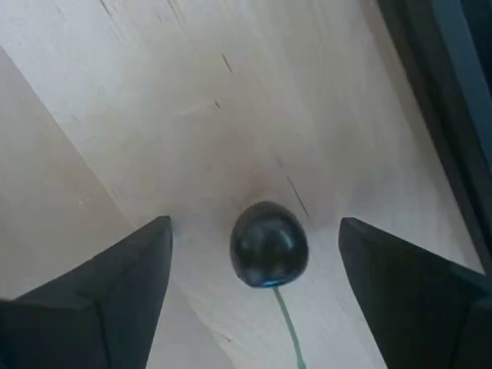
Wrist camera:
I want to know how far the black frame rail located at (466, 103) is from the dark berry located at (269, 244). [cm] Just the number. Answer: 6.6
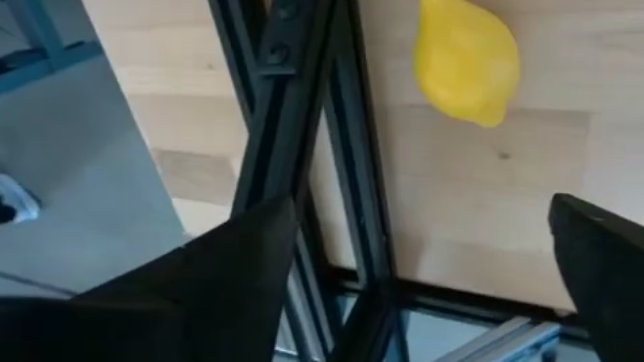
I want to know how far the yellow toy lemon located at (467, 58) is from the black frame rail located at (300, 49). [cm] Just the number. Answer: 6.6
